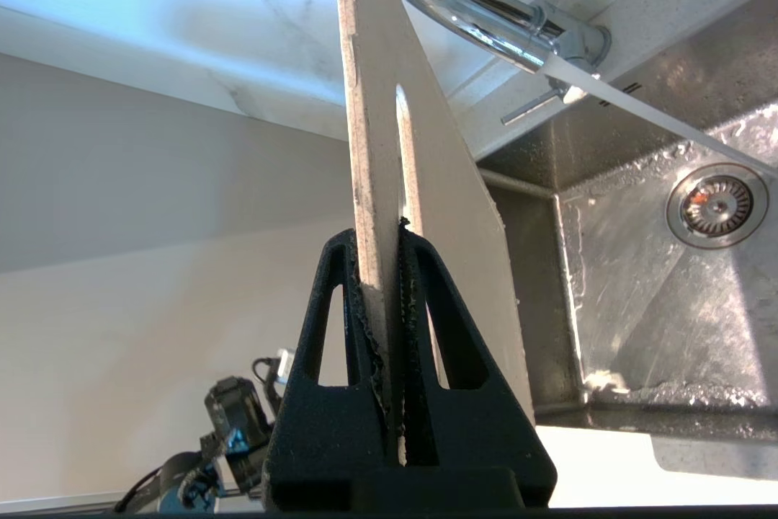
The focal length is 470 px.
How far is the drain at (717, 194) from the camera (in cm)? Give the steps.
Physical size ~ 11.3 cm
Endpoints: (717, 163), (717, 247)
Size in pixels = 247 - 163 = 84 px
Depth = focal length * physical size / size in pixels = 470 * 11.3 / 84 = 63.2 cm
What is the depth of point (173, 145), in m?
0.72
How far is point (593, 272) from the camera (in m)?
0.75
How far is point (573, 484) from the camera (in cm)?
51.1
